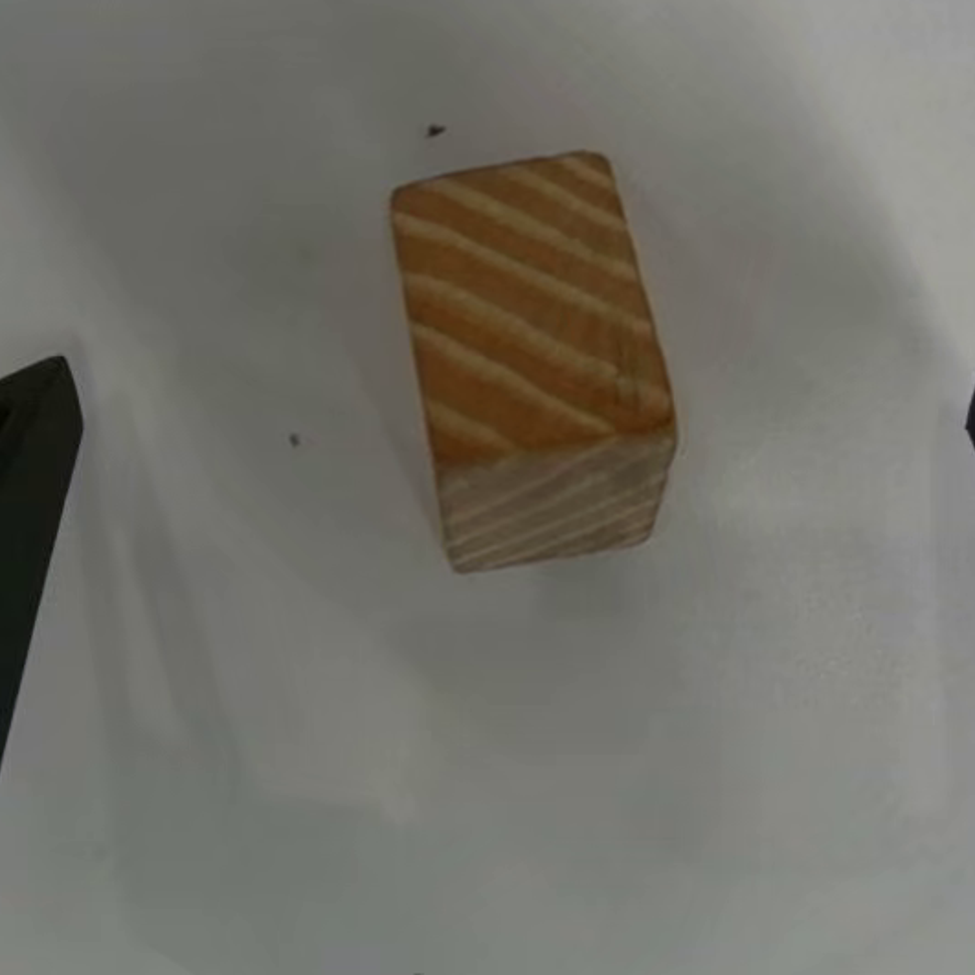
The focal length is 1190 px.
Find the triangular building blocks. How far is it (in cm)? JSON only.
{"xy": [537, 357], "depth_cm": 12.1}
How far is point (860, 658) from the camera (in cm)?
15.7
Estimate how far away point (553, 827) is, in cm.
16.2
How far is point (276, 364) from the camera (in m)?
0.137
